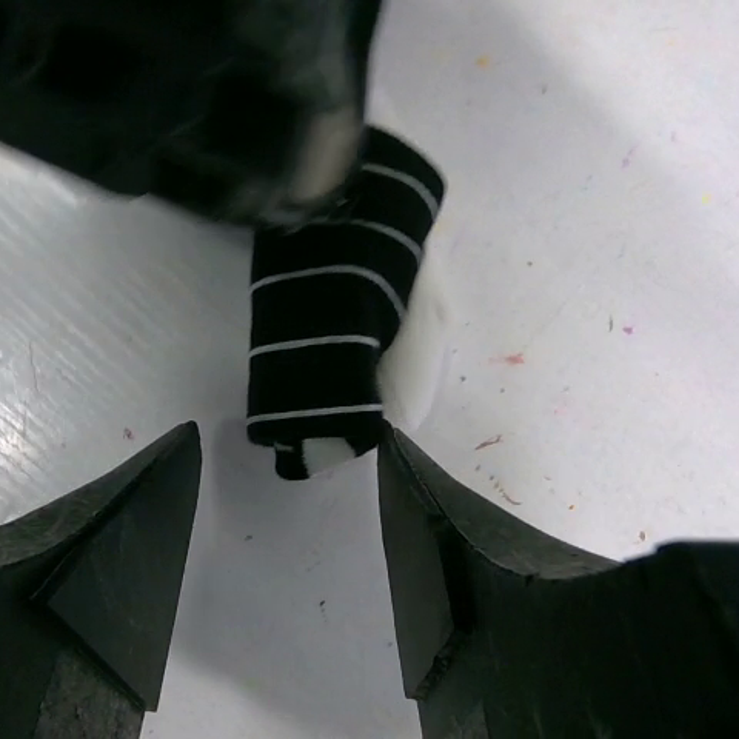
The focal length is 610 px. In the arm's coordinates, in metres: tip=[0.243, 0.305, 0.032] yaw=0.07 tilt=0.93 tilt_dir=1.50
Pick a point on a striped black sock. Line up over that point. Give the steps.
Striped black sock: pixel (331, 280)
Going straight down, the gripper lands at: (286, 441)
Gap right in the image ≈ 0.010 m
Gap up in the image ≈ 0.038 m
Image right, in the arm's axes = (cos(yaw), sin(yaw)) = (cos(0.07), sin(0.07)) = (0.998, 0.070)
Image up, in the arm's axes = (-sin(yaw), cos(yaw)) = (-0.070, 0.998)
Move = gap right × image right + gap up × image up = 0.010 × (0.998, 0.070) + 0.038 × (-0.070, 0.998) = (0.007, 0.039) m
New position = tip + move = (0.243, 0.305) + (0.007, 0.039) = (0.250, 0.344) m
Distance to move = √(0.007² + 0.039²) = 0.040 m
Lined up already (within 0.02 m)? 0.040 ≥ 0.02, so no
